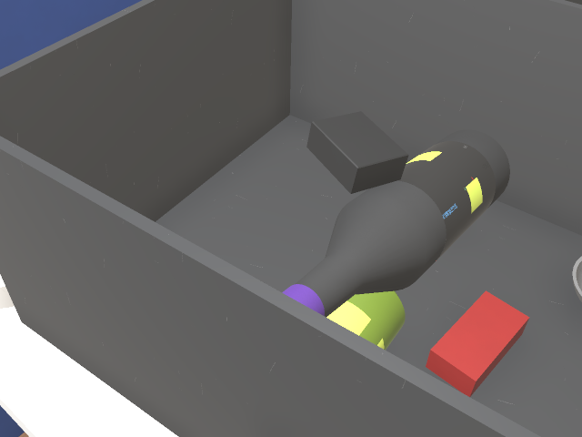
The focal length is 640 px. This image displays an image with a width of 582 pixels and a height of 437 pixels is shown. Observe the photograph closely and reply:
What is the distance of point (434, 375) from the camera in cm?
51.5

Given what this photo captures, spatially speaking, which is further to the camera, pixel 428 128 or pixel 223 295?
pixel 428 128

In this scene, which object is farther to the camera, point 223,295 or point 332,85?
point 332,85

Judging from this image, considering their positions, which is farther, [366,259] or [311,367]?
[366,259]

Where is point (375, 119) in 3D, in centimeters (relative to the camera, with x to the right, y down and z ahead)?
(9.3, -11.0, 70.6)

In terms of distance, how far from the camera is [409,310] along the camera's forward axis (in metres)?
0.562

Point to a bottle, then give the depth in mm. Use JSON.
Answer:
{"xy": [406, 221], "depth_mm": 443}

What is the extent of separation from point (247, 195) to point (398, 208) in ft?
0.839

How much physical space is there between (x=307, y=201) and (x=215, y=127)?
4.81 inches

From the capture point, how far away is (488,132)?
631 mm

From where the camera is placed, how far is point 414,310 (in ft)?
1.845

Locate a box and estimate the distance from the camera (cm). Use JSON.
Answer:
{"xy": [356, 151], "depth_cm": 45.9}

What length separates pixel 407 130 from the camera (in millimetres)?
688

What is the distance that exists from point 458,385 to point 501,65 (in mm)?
290

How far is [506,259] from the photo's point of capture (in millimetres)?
609

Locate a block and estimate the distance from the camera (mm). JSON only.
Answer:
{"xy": [476, 343], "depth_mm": 509}

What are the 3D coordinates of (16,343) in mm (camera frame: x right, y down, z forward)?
(-230, 105, 534)

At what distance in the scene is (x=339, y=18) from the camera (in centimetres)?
65.8

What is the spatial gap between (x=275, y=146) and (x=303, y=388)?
450 millimetres

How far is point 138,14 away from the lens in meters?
0.505
